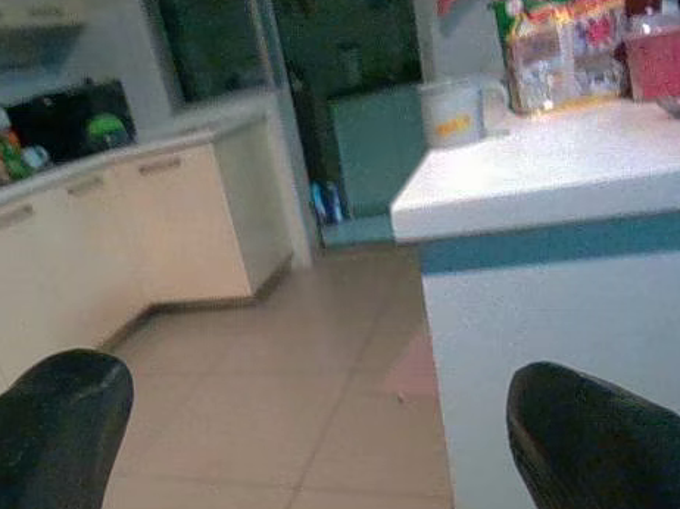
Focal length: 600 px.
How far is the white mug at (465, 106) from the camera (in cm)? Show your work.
True span: about 7.8 cm
Edge pixels: (462, 78), (470, 143)
Span in the image = sqrt((470 - 462)^2 + (143 - 78)^2) = 65 px
Depth = focal length * true span / span in the image = 600 * 7.8 / 65 = 72.0 cm
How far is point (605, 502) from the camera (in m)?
0.073
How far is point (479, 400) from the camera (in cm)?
63.6
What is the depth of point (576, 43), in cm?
79.5
